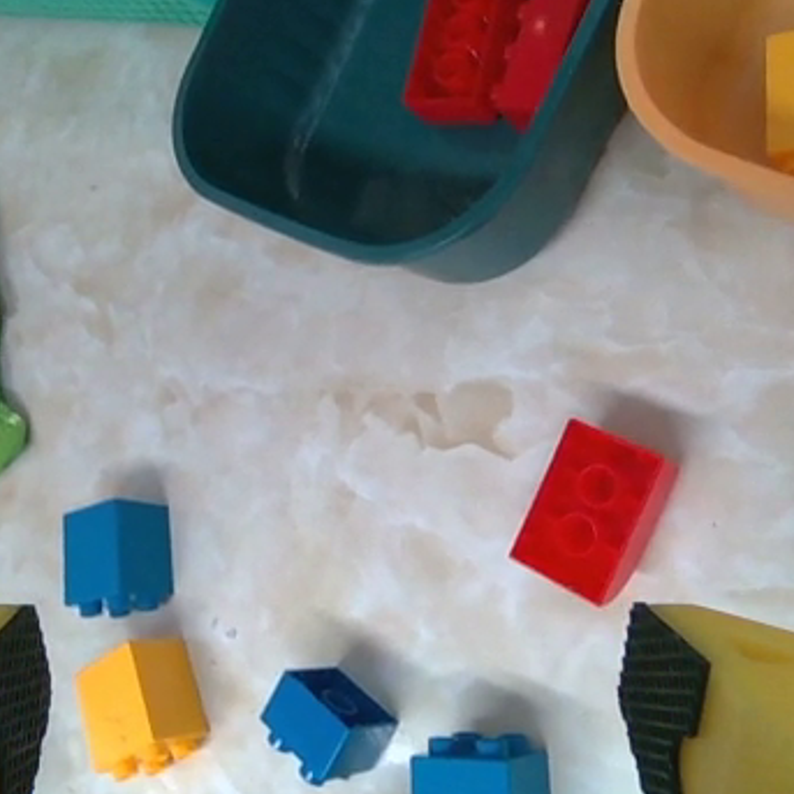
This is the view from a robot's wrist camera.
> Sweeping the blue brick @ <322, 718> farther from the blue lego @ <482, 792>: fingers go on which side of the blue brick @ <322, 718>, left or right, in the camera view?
right
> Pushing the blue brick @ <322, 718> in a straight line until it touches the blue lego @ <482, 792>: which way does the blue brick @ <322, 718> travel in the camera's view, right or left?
right
